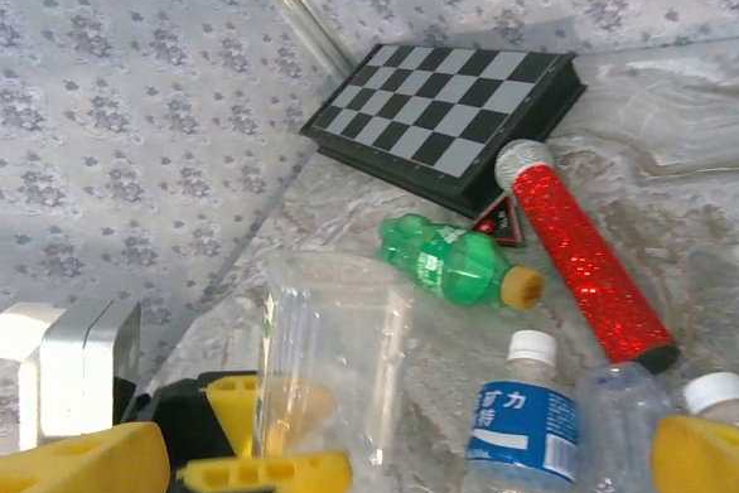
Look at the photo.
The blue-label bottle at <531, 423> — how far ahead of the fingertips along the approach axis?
5.5 inches
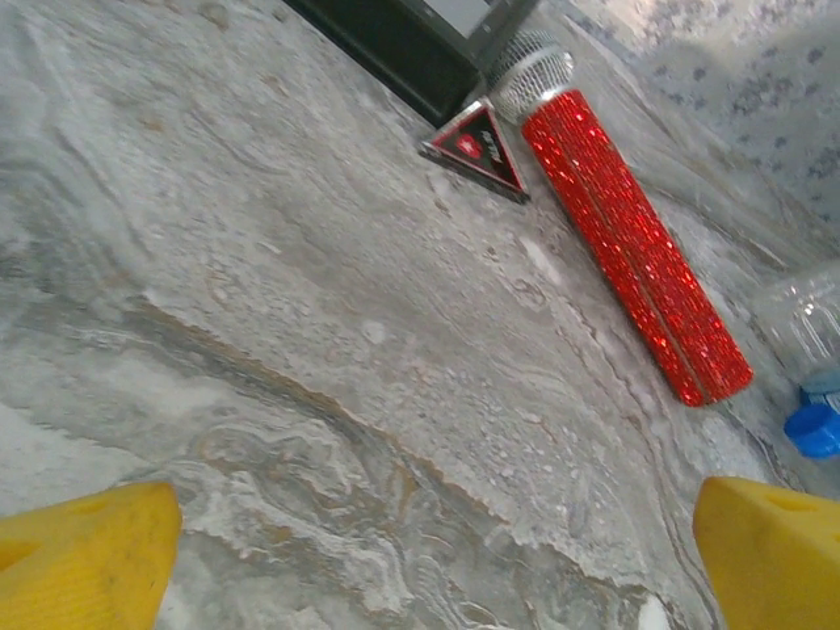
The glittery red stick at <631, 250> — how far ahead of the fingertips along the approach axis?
7.6 inches
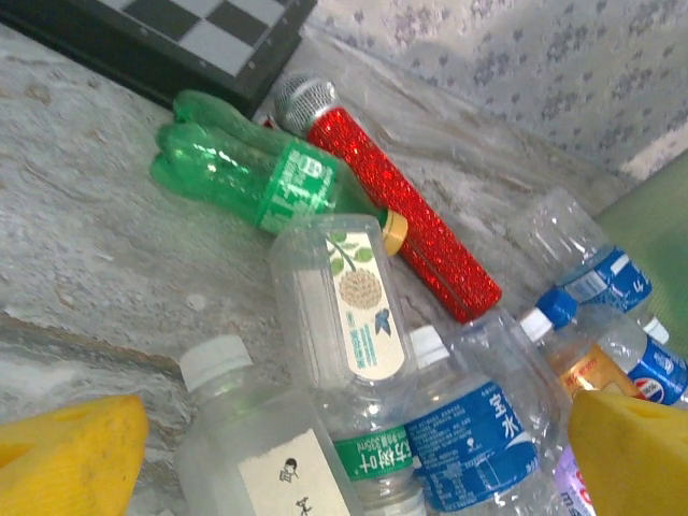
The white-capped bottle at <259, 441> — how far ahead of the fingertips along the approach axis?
1.8 inches
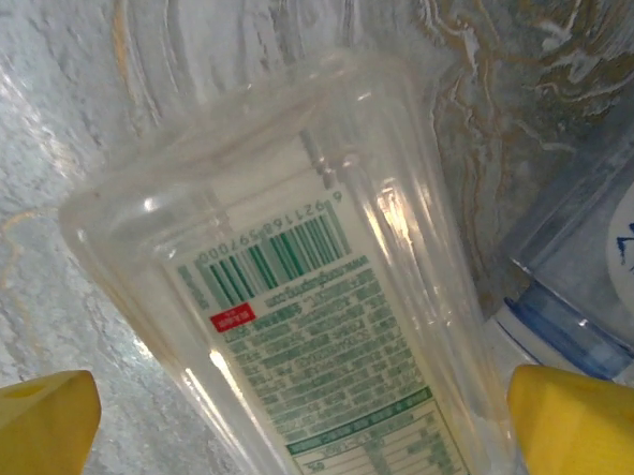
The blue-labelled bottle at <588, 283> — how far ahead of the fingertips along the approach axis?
0.4 inches
